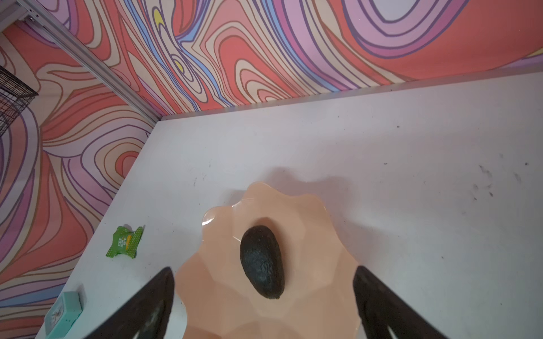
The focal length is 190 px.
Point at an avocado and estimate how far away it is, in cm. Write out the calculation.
Position in the image: (259, 249)
Endpoints: (242, 266), (281, 259)
Size in the image = √((281 − 242)² + (266 − 259)²) = 40 px
Actual size ≈ 5.6 cm
Depth = focal length × actual size / size in the image = 190 × 5.6 / 40 = 26.6 cm
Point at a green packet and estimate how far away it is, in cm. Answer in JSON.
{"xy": [127, 238], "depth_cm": 44.9}
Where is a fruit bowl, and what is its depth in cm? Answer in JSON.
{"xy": [314, 311], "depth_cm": 24.3}
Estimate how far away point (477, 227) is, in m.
0.228
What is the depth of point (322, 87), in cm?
44.4
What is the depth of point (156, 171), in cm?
56.3
